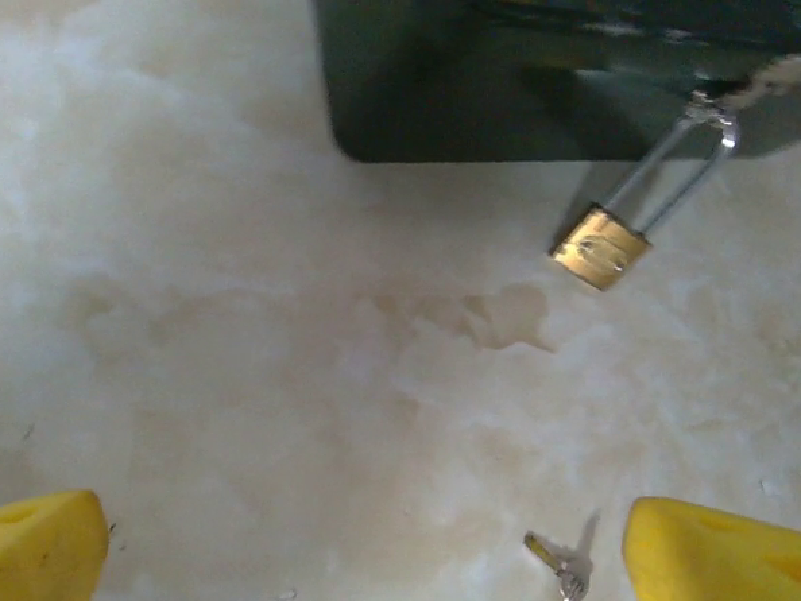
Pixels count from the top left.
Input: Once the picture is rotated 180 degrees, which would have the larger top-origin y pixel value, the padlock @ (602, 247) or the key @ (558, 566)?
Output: the padlock
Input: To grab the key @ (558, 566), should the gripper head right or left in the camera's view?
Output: right
